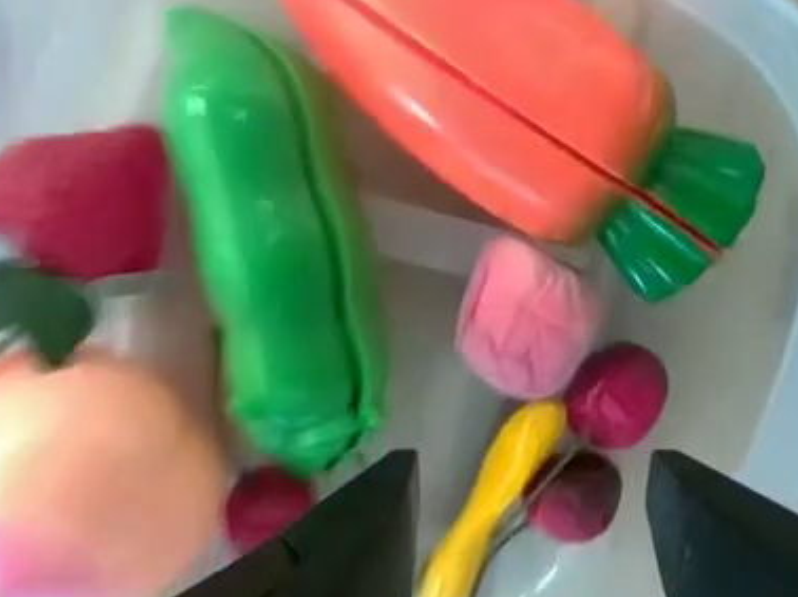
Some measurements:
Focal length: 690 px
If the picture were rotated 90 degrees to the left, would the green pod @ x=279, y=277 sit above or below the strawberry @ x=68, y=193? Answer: above
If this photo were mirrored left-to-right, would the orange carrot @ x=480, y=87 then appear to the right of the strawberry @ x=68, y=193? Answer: no
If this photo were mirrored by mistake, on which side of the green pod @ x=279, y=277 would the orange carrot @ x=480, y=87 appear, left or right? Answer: left
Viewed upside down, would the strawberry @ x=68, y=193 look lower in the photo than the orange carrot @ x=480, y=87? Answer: no
